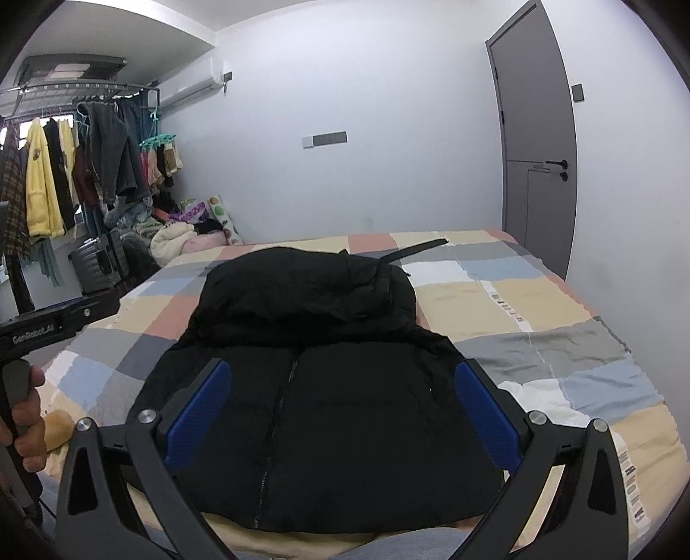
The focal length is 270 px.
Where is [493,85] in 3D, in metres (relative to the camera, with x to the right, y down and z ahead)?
(1.192, -1.580, 1.397)

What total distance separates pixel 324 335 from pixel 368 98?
75.07 inches

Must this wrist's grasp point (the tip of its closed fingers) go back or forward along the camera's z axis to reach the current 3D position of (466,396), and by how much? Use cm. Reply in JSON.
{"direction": "back", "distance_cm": 3.0}

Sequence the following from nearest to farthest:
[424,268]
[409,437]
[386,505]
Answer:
1. [386,505]
2. [409,437]
3. [424,268]

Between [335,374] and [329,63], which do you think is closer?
[335,374]

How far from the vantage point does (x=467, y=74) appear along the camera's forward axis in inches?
55.39

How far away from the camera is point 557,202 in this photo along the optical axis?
1.074 m

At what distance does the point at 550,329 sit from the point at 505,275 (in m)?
0.275

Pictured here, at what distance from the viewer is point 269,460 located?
249 millimetres

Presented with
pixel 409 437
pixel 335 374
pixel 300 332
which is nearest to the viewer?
pixel 409 437

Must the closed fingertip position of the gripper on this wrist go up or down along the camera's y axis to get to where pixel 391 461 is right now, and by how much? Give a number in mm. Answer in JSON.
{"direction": "down", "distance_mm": 153}

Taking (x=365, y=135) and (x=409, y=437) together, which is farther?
(x=365, y=135)

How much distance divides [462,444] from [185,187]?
2690mm

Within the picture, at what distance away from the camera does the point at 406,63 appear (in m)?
1.462

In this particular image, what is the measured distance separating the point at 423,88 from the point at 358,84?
0.492 metres

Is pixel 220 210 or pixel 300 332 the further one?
pixel 220 210

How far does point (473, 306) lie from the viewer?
581 mm

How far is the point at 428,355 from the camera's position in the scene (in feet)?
1.349

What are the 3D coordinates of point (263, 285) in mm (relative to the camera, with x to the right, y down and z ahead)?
(-146, 2, 481)

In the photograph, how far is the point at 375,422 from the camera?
0.953 ft

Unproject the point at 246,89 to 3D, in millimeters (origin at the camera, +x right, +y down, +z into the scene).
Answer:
(-798, -1623, 1670)

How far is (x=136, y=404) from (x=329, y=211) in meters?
1.929

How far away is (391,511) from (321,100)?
2.222 meters

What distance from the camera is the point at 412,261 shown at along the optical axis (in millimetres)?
863

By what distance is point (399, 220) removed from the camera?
2.028 m

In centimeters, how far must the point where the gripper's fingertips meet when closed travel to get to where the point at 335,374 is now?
27.5

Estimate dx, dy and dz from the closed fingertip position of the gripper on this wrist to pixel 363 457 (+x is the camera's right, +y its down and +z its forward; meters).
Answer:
(0.022, 0.151, 0.115)
